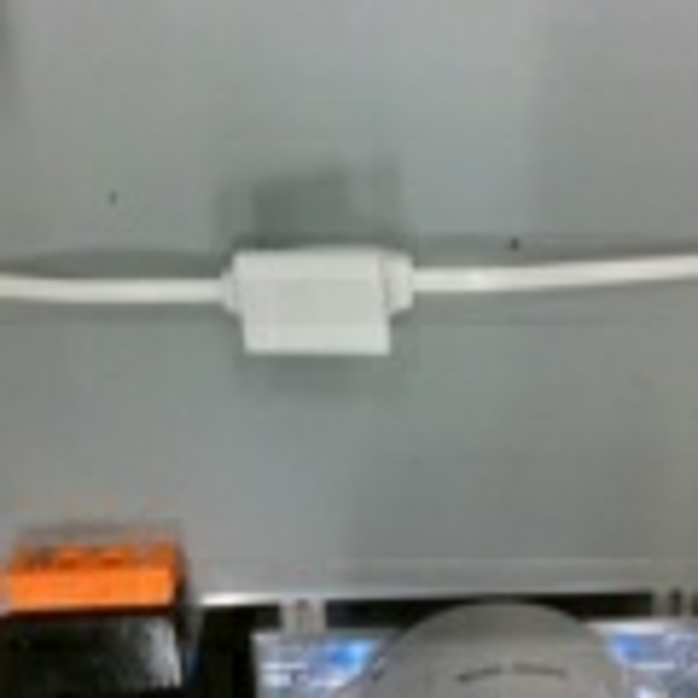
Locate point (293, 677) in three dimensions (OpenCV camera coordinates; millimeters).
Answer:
(-44, 160, 470)

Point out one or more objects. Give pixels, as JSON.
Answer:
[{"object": "inline cord switch", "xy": [311, 299]}]

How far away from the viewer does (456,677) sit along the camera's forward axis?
418mm

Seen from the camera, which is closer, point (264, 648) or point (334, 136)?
point (334, 136)

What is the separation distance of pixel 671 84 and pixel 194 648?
0.813 ft

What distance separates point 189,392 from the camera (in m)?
0.29

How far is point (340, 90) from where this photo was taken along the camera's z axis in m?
0.26

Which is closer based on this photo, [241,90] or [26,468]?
[241,90]

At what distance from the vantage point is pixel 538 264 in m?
0.28

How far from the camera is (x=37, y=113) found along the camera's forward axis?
26.1cm

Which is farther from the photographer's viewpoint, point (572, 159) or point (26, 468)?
point (26, 468)

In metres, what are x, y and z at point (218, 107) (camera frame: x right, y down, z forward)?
(-0.047, -0.079, 0.260)

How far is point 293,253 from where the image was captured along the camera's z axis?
0.843ft

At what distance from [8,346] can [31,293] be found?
0.03 metres

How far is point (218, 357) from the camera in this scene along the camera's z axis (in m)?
0.29

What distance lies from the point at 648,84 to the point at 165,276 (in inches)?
6.11

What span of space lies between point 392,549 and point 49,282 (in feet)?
0.48

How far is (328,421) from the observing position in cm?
29.7
